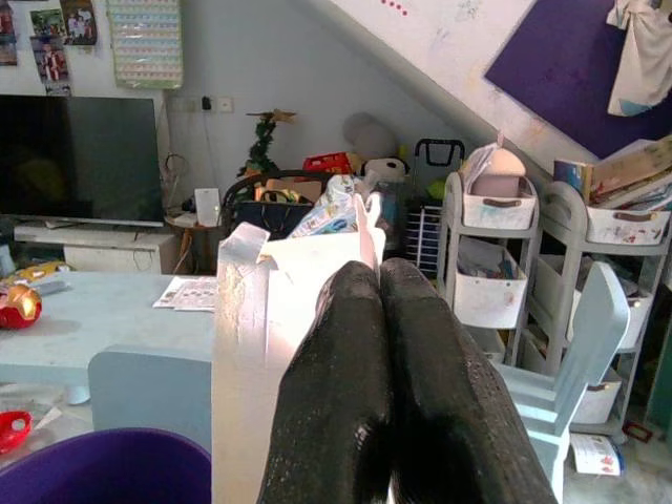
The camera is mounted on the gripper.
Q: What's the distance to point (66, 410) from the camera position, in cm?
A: 136.3 cm
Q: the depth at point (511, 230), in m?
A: 1.242 m
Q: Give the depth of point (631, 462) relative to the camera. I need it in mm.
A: 1246 mm
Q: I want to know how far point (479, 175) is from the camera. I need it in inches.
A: 50.6 in
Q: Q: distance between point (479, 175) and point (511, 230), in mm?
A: 190 mm
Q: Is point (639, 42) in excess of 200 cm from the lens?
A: no
